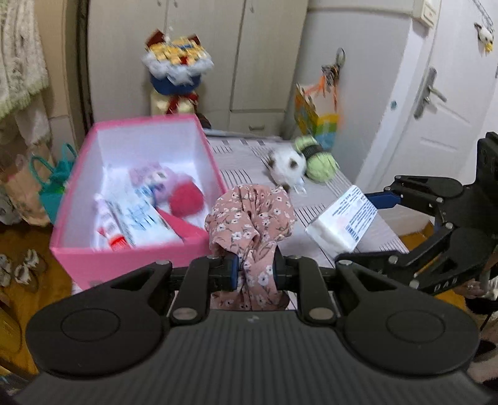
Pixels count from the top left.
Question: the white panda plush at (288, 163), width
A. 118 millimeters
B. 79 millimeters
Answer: B

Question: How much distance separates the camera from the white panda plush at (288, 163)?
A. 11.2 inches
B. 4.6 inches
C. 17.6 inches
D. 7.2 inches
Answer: C

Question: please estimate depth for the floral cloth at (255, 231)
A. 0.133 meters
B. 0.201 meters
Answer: A

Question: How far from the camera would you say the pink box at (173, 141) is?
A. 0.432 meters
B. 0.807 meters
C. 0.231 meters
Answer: A

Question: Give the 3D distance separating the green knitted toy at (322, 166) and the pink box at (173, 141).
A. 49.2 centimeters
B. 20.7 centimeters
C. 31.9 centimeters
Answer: C

